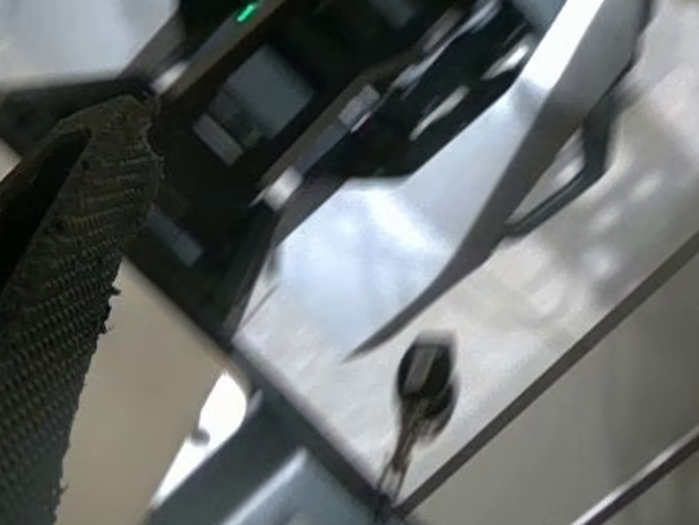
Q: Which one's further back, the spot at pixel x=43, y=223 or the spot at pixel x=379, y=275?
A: spot at pixel x=379, y=275
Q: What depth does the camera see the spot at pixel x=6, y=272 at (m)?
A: 0.099
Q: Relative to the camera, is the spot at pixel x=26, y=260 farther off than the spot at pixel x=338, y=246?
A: no
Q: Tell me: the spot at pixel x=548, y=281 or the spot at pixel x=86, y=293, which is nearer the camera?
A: spot at pixel x=86, y=293
